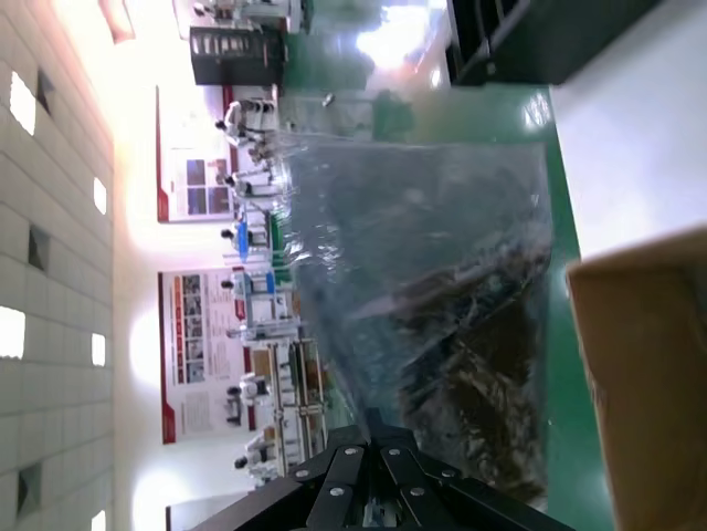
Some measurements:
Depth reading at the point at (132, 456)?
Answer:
6.92 m
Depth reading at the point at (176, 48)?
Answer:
8.15 m
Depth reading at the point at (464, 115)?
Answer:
2.40 m
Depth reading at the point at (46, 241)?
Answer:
5.40 m
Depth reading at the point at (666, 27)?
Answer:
0.44 m
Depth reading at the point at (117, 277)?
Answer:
7.38 m
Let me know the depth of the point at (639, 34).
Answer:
0.47 m
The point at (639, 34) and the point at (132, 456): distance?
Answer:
8.22 m
